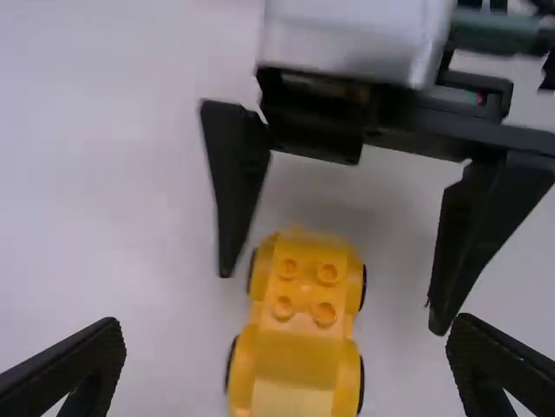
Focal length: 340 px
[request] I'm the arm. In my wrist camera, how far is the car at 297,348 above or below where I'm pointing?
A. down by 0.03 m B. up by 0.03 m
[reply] A.
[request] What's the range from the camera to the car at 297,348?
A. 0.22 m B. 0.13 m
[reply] B.
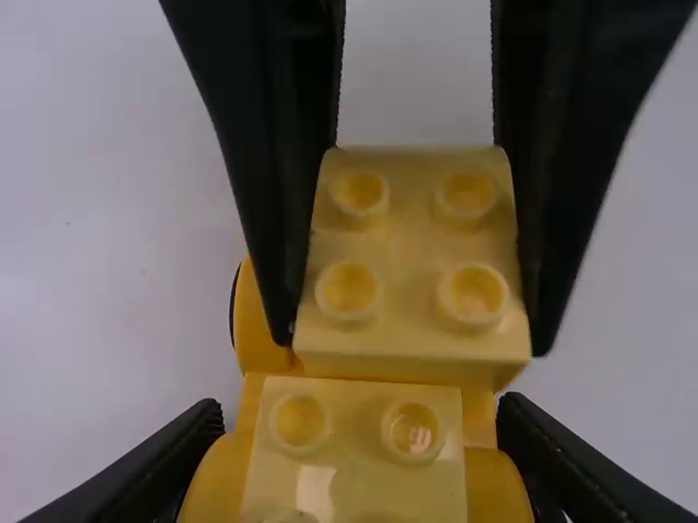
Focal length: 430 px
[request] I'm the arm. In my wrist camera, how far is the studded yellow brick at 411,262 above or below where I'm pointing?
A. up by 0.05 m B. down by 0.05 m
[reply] A.
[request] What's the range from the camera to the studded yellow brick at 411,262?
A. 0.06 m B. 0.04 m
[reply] A.
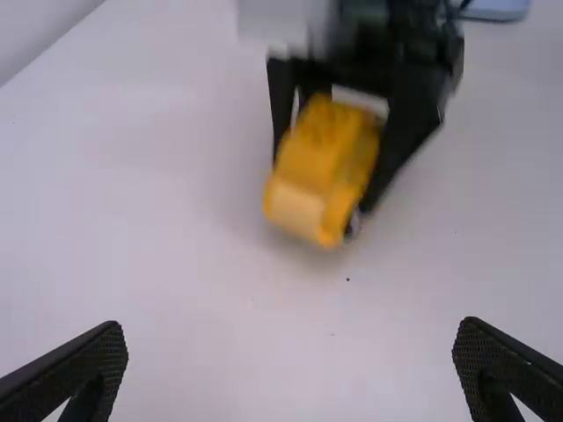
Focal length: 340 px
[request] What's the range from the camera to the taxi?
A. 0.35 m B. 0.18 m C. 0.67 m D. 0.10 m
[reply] B.
